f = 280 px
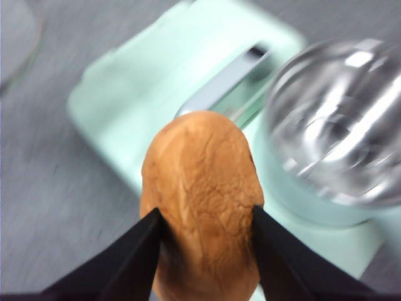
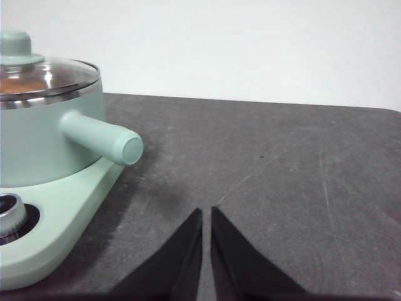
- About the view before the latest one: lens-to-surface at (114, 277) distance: 3 in
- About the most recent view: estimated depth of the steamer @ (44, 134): 10 in
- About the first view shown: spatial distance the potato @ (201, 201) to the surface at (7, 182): 15 in
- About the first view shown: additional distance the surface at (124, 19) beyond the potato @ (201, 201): 16 in
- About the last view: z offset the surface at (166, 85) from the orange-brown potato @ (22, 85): 18 in
